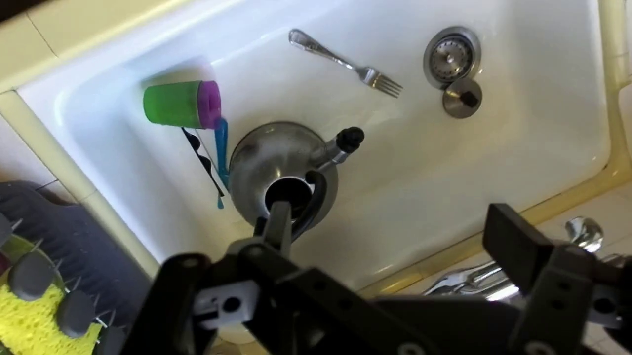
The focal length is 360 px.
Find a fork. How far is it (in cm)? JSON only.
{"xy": [340, 62], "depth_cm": 62.1}
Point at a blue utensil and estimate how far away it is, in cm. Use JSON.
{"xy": [221, 147], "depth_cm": 64.0}
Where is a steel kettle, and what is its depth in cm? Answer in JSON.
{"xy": [256, 158], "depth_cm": 58.6}
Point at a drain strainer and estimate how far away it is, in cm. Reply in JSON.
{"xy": [451, 57], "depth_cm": 65.1}
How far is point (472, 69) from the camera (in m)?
0.665
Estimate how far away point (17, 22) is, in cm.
37.1
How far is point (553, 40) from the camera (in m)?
0.594
